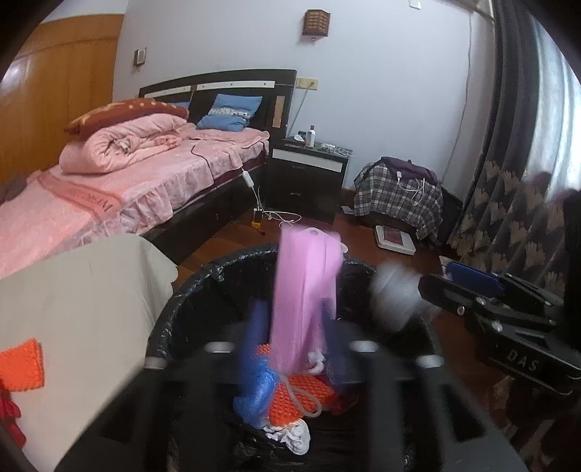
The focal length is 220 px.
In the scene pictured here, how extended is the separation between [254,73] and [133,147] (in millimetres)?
1120

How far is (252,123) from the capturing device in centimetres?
149.8

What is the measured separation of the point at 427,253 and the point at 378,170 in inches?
25.71

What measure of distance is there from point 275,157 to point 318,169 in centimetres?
28.8

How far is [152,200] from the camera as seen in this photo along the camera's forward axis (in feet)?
2.379

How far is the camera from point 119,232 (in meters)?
0.610

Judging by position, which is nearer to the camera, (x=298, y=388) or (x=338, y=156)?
(x=298, y=388)

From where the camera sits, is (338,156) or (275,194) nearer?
(338,156)

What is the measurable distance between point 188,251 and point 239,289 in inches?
33.04

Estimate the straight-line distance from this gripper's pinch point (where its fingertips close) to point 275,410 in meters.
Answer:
0.188

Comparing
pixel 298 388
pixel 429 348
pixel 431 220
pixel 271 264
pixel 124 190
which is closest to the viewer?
pixel 429 348

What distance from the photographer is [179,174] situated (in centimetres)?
83.6

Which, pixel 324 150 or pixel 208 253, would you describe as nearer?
pixel 208 253

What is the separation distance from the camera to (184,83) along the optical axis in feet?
4.918

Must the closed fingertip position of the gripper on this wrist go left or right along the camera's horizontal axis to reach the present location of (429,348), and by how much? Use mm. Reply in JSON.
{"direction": "right", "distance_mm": 171}

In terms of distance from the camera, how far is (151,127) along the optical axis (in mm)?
875

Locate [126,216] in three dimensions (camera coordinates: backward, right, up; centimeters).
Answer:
(-62.7, -58.0, 11.2)

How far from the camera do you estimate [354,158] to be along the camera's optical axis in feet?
4.948

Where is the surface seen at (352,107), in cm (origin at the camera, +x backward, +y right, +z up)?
(-131.7, 44.2, 99.9)

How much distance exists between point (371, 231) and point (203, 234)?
106.7 centimetres

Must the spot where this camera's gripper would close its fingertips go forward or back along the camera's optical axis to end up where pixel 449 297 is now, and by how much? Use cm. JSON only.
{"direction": "back", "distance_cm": 2.2}

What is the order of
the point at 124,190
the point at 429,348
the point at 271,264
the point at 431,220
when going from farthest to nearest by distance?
the point at 431,220
the point at 124,190
the point at 271,264
the point at 429,348

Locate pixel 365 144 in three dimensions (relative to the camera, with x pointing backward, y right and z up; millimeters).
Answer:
(-1431, 545, 752)

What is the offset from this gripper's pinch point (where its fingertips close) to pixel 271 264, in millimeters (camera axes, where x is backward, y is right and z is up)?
(-186, -27, 10)

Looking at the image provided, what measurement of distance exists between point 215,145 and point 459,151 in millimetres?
1683

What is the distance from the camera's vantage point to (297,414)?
0.718 ft

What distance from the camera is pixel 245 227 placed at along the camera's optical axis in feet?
4.315
